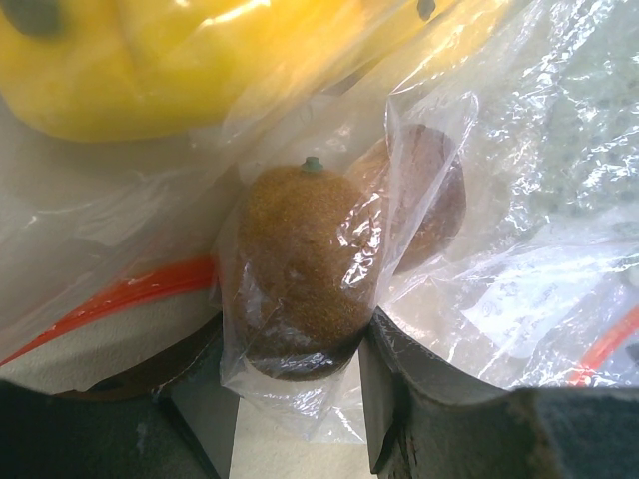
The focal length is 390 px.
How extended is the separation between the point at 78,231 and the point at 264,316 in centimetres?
5.6

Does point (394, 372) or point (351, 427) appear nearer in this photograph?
point (394, 372)

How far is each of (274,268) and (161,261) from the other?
4.3cm

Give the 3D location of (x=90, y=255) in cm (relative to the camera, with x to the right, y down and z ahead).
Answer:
(-6.6, 0.4, 10.9)

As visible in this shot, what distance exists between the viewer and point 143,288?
12.2 centimetres

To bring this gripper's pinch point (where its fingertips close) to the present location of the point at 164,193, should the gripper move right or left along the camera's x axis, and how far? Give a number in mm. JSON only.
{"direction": "left", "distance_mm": 40}

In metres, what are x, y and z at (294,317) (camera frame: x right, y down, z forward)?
(-0.008, 0.020, 0.106)

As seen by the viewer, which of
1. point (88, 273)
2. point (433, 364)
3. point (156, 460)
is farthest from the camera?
point (88, 273)

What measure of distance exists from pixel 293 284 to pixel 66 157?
68 millimetres

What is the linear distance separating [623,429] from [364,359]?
9.9cm

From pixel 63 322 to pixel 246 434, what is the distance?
91mm

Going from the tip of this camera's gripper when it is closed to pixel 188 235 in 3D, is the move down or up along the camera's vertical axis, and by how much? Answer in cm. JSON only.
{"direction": "up", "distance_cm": 2.7}

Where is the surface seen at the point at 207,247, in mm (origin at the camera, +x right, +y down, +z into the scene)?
(-40, 2, 134)

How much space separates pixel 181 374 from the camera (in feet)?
0.259

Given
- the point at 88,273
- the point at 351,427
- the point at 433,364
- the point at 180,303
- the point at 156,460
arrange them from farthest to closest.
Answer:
the point at 351,427
the point at 180,303
the point at 88,273
the point at 433,364
the point at 156,460

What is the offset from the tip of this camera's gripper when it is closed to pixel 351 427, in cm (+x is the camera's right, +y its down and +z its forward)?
(2.3, 7.6, 6.4)

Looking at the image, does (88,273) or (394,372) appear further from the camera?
(88,273)

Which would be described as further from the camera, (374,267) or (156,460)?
(374,267)

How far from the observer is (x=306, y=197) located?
10.8cm

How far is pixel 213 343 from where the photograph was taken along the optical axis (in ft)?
0.325

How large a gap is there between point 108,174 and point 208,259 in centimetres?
4.2

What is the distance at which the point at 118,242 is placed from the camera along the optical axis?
0.370 ft

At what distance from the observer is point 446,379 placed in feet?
0.244

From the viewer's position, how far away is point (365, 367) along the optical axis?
4.86 inches

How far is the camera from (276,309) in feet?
0.349

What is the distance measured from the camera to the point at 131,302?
0.395 feet

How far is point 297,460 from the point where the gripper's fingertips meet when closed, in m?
0.092
